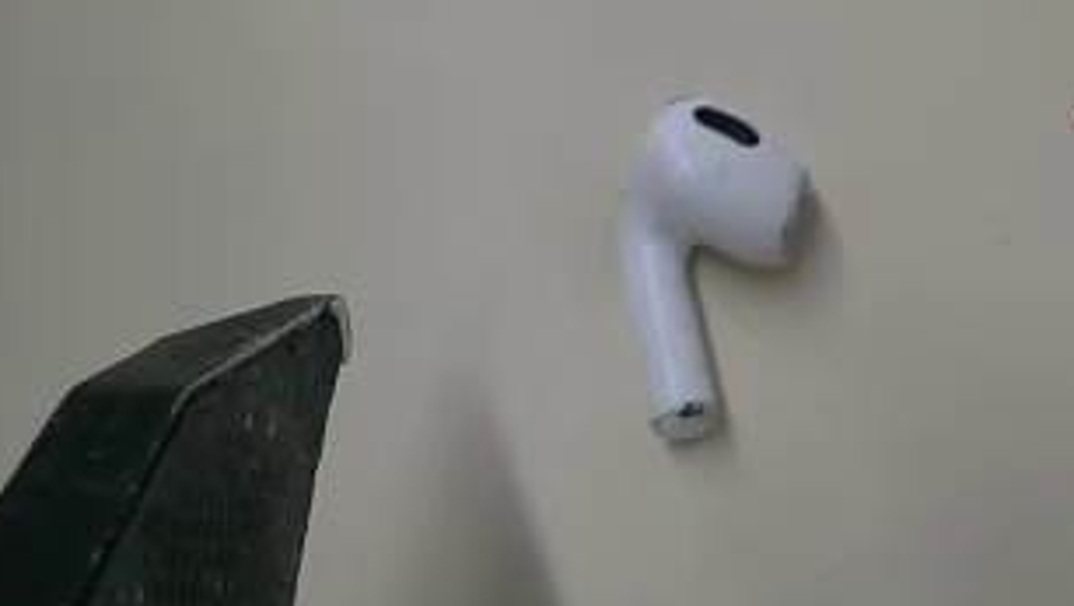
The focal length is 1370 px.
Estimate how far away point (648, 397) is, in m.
0.127
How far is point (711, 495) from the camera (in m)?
0.121
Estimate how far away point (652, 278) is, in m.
0.130
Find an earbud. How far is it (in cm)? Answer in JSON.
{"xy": [708, 180], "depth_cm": 13.1}
